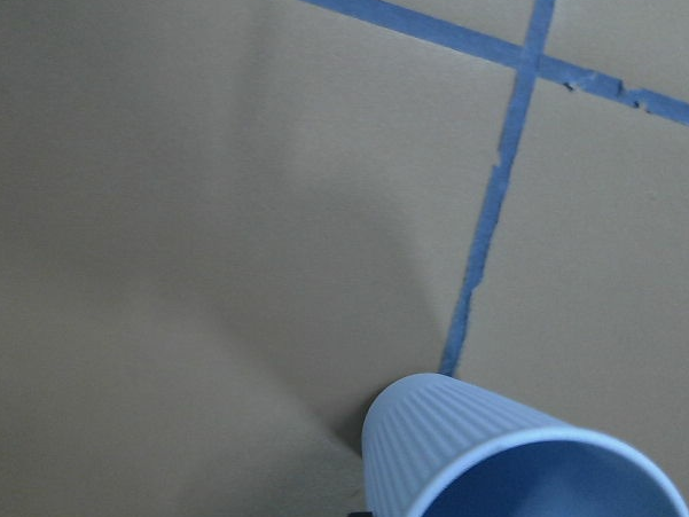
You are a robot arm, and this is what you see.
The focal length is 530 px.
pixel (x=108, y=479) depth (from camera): 21.2 cm
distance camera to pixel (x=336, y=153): 21.6 cm
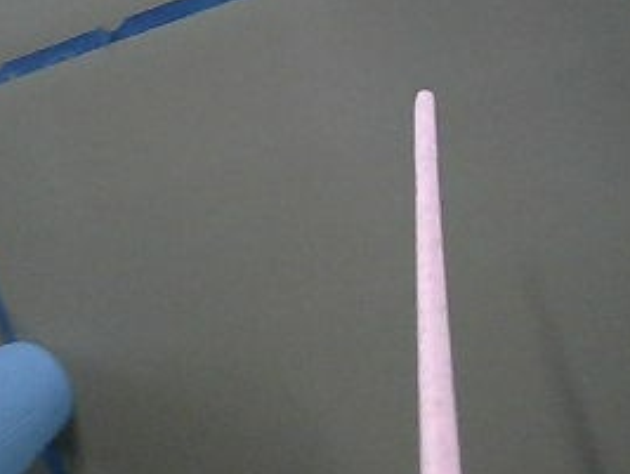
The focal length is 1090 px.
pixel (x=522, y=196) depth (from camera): 49.0 cm
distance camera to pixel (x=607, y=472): 51.2 cm
